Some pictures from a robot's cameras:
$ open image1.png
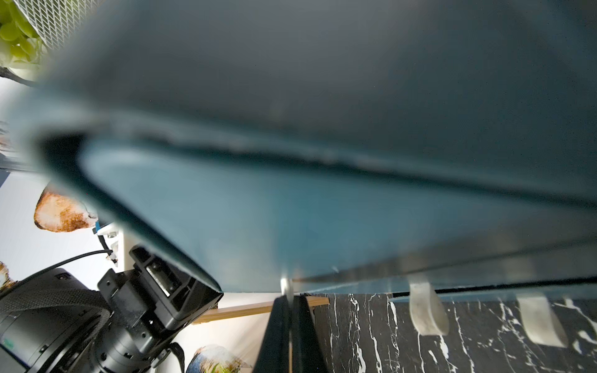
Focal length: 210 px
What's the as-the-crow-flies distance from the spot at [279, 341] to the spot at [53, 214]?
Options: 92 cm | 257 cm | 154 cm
92 cm
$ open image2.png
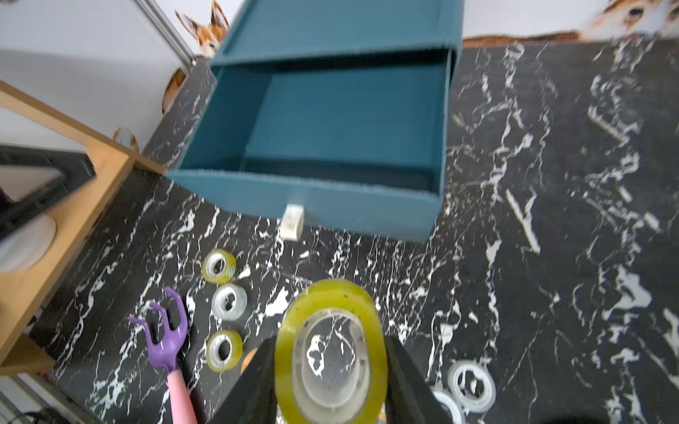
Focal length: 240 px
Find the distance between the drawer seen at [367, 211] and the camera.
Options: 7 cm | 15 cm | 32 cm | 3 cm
15 cm
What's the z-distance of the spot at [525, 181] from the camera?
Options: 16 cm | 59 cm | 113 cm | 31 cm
31 cm
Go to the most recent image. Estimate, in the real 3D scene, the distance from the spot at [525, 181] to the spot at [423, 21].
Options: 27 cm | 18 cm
27 cm
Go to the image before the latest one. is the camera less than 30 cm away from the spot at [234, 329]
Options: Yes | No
No
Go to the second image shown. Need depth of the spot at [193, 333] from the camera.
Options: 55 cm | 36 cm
36 cm
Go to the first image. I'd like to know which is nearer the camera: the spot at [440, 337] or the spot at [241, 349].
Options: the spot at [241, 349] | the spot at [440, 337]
the spot at [440, 337]
